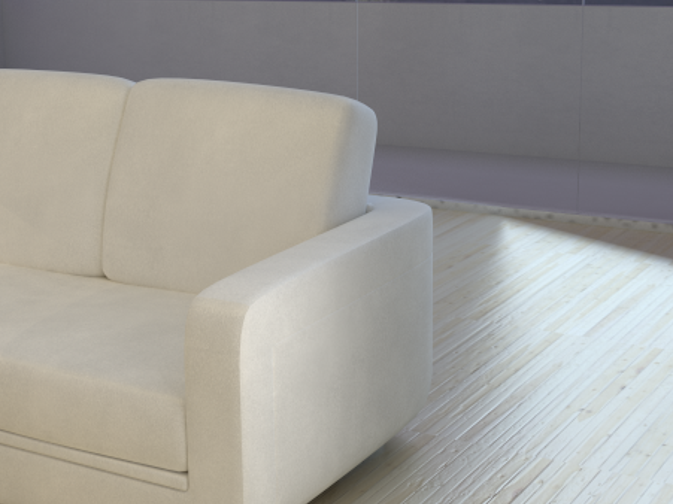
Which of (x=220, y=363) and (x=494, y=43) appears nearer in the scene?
(x=220, y=363)

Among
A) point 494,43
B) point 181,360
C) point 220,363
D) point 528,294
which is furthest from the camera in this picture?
point 494,43

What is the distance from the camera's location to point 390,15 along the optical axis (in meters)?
5.59

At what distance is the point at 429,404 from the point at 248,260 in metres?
0.73

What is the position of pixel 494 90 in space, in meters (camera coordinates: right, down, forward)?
(0.64, -0.66, 5.45)

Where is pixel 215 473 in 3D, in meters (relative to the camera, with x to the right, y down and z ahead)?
(-0.23, 0.41, 2.48)

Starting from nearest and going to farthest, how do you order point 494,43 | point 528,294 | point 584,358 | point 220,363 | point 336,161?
point 220,363
point 336,161
point 584,358
point 528,294
point 494,43

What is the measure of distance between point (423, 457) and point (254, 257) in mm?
618

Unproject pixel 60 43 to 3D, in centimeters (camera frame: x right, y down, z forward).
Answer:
(-168, -127, 791)

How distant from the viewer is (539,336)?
157 inches

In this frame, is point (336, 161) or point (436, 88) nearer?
point (336, 161)

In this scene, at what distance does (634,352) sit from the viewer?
3.84m

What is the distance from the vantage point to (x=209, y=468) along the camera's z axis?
8.14ft

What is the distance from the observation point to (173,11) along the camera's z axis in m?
7.46

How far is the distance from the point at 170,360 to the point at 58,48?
18.5ft

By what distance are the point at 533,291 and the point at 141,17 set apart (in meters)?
3.90

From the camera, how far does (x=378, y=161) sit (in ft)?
19.0

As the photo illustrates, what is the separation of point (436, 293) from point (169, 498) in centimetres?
202

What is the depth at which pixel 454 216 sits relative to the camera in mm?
5504

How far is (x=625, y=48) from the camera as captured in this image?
16.9 ft

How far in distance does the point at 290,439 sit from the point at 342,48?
4.63 metres

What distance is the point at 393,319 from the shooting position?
2.93 m

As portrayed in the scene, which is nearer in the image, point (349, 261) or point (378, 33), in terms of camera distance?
point (349, 261)
